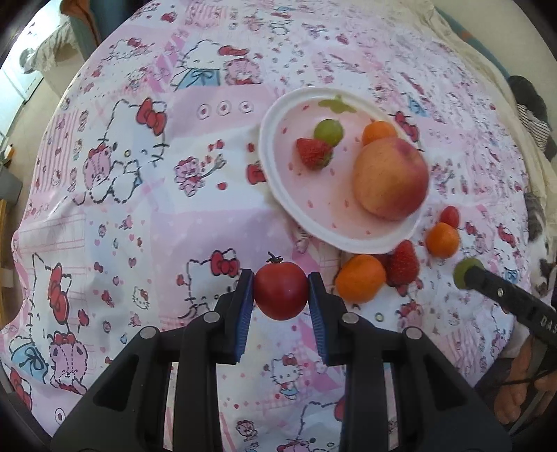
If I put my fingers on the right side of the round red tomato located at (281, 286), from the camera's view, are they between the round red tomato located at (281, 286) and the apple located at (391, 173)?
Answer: Yes.
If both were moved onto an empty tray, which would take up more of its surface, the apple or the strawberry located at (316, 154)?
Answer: The apple.
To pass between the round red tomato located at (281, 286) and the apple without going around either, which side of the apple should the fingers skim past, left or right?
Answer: Left.
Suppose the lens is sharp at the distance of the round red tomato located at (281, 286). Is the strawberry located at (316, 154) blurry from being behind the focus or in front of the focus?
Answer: Behind the focus.
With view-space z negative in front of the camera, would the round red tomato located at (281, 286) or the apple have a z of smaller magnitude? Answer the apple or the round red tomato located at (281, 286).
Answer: The round red tomato.
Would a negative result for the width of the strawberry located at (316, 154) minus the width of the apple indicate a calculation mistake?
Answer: No.
